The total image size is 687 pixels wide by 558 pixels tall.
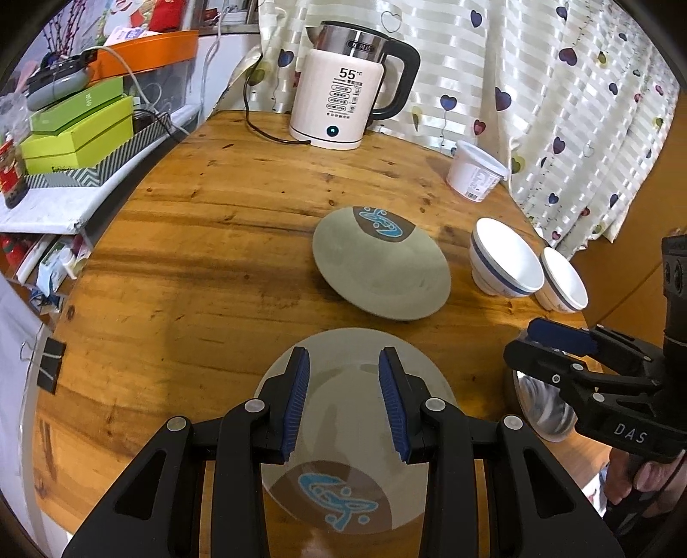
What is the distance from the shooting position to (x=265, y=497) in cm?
12.8

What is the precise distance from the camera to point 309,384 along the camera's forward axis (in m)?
0.18

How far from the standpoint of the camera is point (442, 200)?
41.2cm

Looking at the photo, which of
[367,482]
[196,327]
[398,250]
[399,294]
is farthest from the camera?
[398,250]

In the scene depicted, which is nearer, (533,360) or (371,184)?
(533,360)

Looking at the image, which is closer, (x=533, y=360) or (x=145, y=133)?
(x=533, y=360)

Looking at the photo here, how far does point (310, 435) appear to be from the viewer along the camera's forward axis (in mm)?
159

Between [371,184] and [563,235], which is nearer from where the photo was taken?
[371,184]

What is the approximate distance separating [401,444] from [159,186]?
0.38 meters

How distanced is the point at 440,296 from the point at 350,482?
18.6 cm

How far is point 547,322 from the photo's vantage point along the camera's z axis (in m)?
0.15

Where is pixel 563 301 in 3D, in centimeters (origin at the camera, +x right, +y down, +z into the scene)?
(30.4, 2.0, 26.6)

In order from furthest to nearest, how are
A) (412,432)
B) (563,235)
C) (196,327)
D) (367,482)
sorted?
1. (563,235)
2. (196,327)
3. (367,482)
4. (412,432)

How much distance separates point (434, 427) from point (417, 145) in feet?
2.19

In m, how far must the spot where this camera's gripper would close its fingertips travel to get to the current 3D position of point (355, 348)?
0.06

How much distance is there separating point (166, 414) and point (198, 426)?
112mm

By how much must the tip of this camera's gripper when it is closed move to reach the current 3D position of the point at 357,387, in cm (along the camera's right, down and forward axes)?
(1.3, 4.1, 5.8)

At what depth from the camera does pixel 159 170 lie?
0.29 m

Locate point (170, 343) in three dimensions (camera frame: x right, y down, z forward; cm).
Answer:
(-13.4, 4.4, 17.2)

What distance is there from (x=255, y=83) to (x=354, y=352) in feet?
2.14

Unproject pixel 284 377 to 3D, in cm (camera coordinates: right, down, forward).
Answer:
(-2.2, 3.5, 9.6)

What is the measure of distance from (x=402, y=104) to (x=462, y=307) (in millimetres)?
404

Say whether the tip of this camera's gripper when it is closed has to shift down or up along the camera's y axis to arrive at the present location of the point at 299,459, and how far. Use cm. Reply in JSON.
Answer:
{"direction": "down", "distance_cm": 7.8}

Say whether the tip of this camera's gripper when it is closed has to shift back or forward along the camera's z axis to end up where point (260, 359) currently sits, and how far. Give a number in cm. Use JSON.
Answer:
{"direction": "forward", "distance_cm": 5.7}

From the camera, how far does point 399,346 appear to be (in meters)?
0.19

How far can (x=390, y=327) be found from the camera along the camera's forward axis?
234mm

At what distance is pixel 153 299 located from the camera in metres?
0.19
